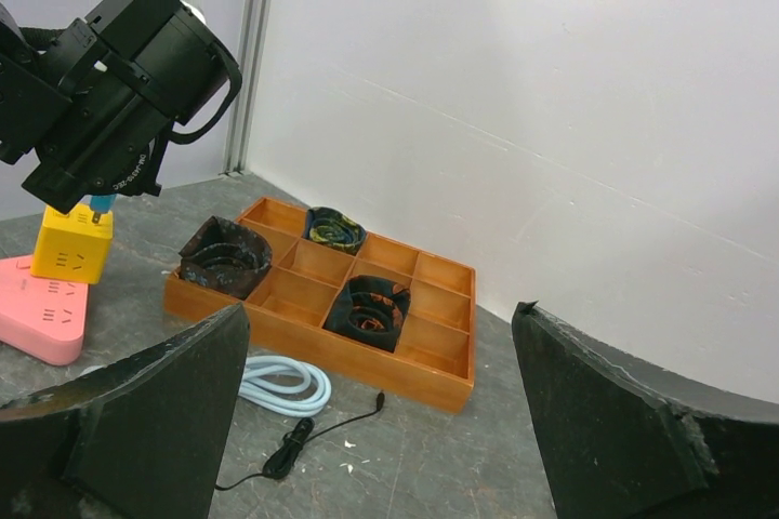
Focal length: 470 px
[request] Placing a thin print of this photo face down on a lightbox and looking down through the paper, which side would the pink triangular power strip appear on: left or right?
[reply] Right
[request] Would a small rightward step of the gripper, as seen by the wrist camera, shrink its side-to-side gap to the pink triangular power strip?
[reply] No
